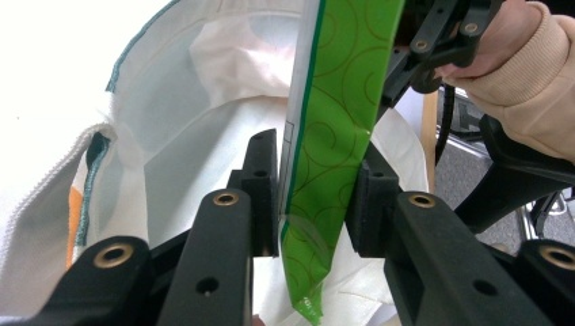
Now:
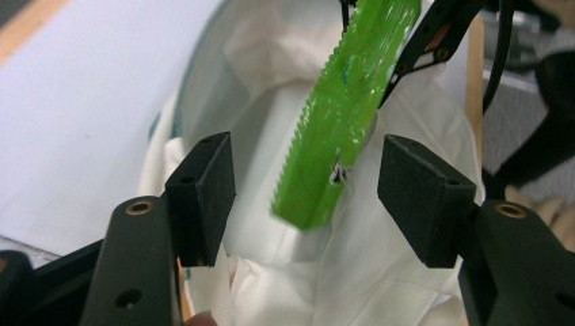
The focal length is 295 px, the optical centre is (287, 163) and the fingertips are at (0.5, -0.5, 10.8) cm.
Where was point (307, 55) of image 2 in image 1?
[274, 71]
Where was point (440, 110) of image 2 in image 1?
[395, 131]
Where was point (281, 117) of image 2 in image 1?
[241, 129]
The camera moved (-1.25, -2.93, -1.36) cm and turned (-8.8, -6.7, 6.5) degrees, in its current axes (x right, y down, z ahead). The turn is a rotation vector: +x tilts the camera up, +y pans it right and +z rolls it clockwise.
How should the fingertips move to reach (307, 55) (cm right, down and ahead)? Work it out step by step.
In image 1: (274, 71)
Lens distortion: small
With the camera's turn undone = (274, 71) rotated by (8.8, 6.7, -6.5) degrees = (295, 19)
Parallax in y = 19 − 55 = -36 px
Pixels from centre = 19 − 163 = -144 px
Depth = (focal length × move down − pixels from centre × move ahead) ÷ parallax = (295 × (-2.93) − (-144) × (-1.36)) ÷ (-36) = (-864.35 − 195.84) ÷ (-36) = -1060.19 ÷ (-36) = 29.4 cm
Right of the camera = (x − centre x) × depth ÷ focal length = (307 − 287) × 29.4 ÷ 295 = 2.0 cm
Down from the camera = (y − centre y) × depth ÷ focal length = (55 − 163) × 29.4 ÷ 295 = -10.8 cm
Offset = (right, down, depth) − fingertips = (2.0, -10.8, 29.4) − (0.5, -0.5, 10.8) = (1.5, -10.3, 18.6) cm
Between the fingers? no
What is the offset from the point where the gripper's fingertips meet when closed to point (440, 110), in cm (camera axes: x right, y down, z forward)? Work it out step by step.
In image 1: (395, 131)
Lens distortion: small
With the camera's turn undone = (395, 131) rotated by (8.8, 6.7, -6.5) degrees = (433, 66)
Parallax in y = 66 − 110 = -44 px
Pixels from centre = 66 − 163 = -97 px
Depth = (focal length × move down − pixels from centre × move ahead) ÷ parallax = (295 × (-2.93) − (-97) × (-1.36)) ÷ (-44) = (-864.35 − 131.92) ÷ (-44) = -996.27 ÷ (-44) = 22.6 cm
Right of the camera = (x − centre x) × depth ÷ focal length = (440 − 287) × 22.6 ÷ 295 = 11.7 cm
Down from the camera = (y − centre y) × depth ÷ focal length = (110 − 163) × 22.6 ÷ 295 = -4.1 cm
Offset = (right, down, depth) − fingertips = (11.7, -4.1, 22.6) − (0.5, -0.5, 10.8) = (11.2, -3.6, 11.8) cm
Between the fingers? no
